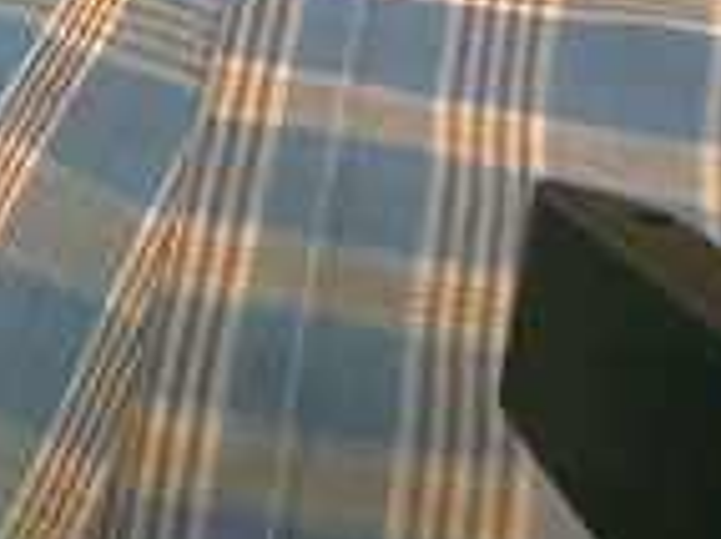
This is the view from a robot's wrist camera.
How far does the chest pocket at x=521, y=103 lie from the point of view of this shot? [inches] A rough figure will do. About 8 inches.
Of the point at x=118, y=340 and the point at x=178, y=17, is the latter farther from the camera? yes
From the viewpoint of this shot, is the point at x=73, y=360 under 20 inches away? yes
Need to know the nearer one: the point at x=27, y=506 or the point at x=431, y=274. It's the point at x=27, y=506.
